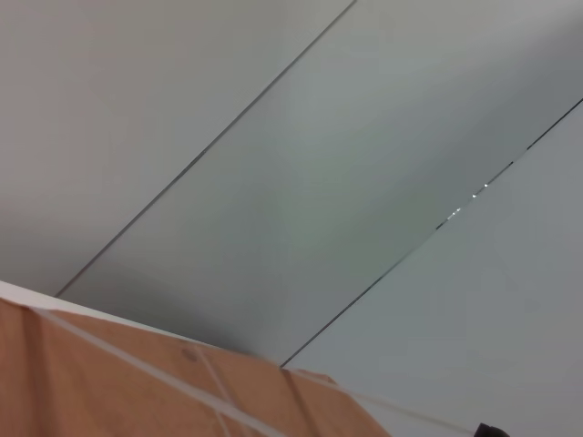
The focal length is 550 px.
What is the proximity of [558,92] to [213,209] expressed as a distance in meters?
0.51

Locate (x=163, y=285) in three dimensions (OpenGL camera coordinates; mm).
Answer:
(-135, -72, -615)

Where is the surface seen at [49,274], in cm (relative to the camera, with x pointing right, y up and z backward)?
(-22.2, -5.1, -52.6)

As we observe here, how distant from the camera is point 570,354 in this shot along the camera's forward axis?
712 mm

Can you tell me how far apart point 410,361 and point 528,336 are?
0.530 feet

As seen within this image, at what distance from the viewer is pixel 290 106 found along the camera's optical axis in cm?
54.1

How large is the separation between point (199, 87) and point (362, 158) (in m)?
0.24

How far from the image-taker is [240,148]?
544 mm

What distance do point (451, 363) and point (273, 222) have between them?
340 millimetres

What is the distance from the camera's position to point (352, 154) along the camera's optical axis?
632 millimetres

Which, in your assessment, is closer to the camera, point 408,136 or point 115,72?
point 115,72

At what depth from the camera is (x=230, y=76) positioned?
19.13 inches

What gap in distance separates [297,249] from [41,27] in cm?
39.7

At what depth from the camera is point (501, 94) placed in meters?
0.70

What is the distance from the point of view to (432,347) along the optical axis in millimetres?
791

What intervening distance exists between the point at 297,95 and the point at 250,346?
39.8 cm

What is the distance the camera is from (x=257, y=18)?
1.520 feet

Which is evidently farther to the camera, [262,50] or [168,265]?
[168,265]

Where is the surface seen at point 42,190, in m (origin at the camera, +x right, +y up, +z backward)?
(-0.202, 0.025, -0.466)

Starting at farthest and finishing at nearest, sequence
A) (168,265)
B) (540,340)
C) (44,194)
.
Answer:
(540,340) > (168,265) > (44,194)

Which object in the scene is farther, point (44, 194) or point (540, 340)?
point (540, 340)

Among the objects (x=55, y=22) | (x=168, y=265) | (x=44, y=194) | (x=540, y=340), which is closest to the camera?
(x=55, y=22)

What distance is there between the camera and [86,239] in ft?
1.71
